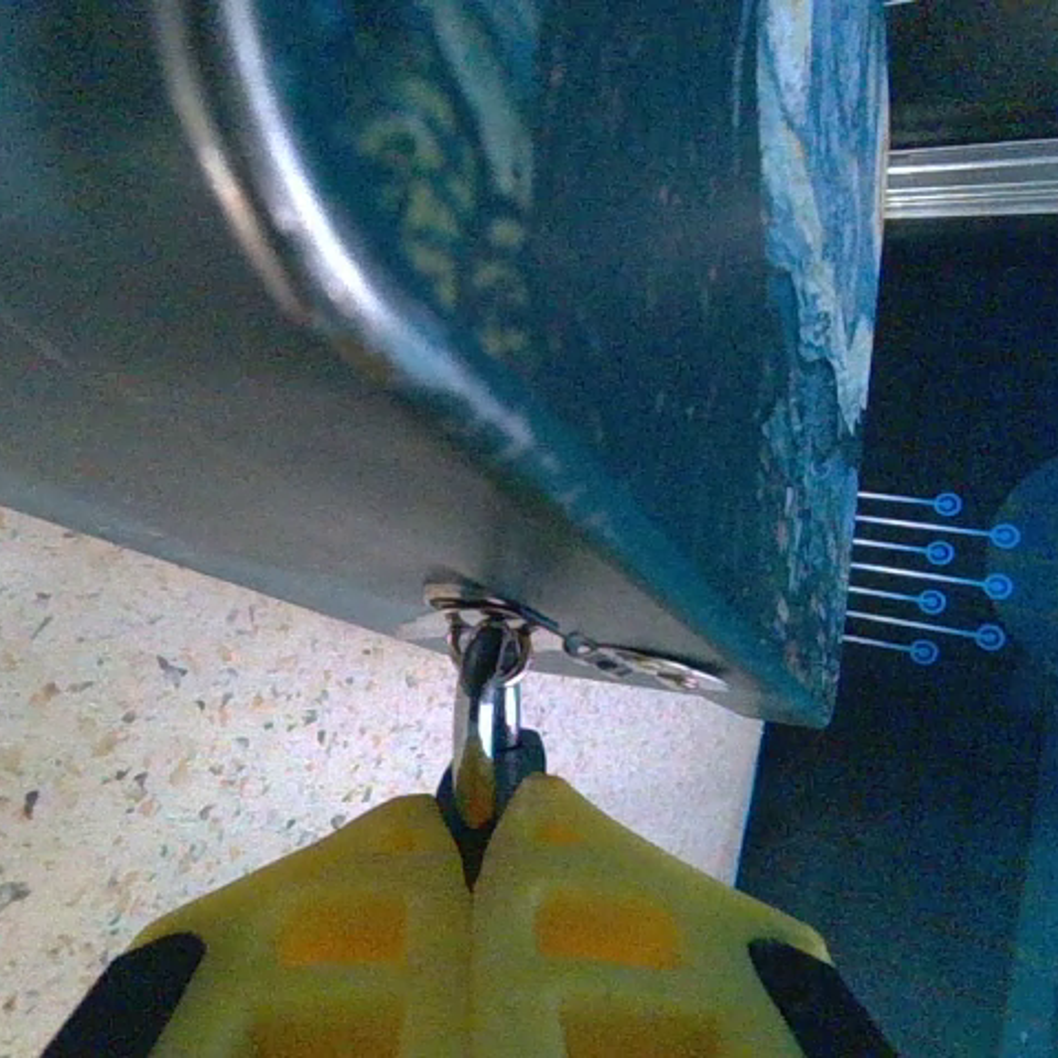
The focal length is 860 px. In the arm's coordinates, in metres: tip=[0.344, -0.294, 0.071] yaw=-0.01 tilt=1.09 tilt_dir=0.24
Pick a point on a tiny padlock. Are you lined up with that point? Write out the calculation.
Tiny padlock: at (486, 717)
Where the gripper would land if lowered vertically: (110, 721)
Offset right in the image: about 0.000 m
Offset up in the image: about 0.016 m
Image right, in the arm's axes = (cos(yaw), sin(yaw)) = (cos(-0.01), sin(-0.01)) = (1.000, -0.010)
Image up, in the arm's axes = (-sin(yaw), cos(yaw)) = (0.010, 1.000)
Move = offset right * image right + offset up * image up = 0.000 * (1.000, -0.010) + 0.016 * (0.010, 1.000) = (0.000, 0.016) m
New position = tip + move = (0.344, -0.294) + (0.000, 0.016) = (0.344, -0.278) m
Length of the move = sqrt(0.000^2 + 0.016^2) = 0.016 m
Lined up (within 0.02 m)? 0.016 < 0.02, so yes
